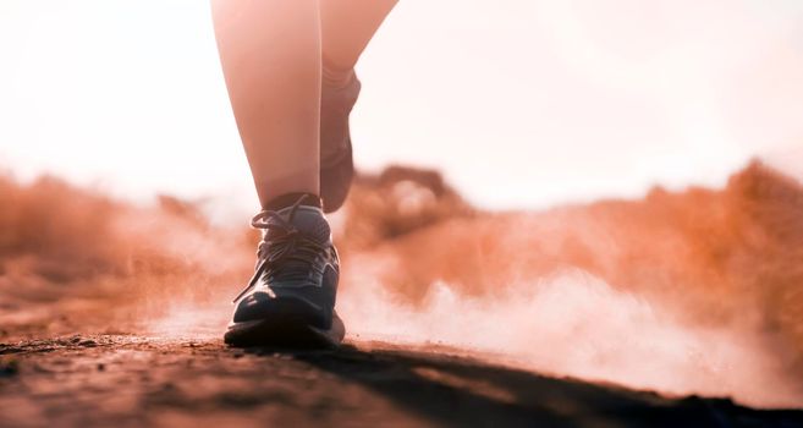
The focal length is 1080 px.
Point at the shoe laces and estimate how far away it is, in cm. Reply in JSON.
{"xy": [284, 248], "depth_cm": 103.8}
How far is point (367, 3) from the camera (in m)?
1.292
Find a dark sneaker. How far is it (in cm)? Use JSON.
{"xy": [290, 284], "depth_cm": 100.0}
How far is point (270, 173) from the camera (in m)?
1.051
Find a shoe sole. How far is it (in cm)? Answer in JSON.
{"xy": [285, 329], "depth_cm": 95.3}
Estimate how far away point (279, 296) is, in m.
0.973
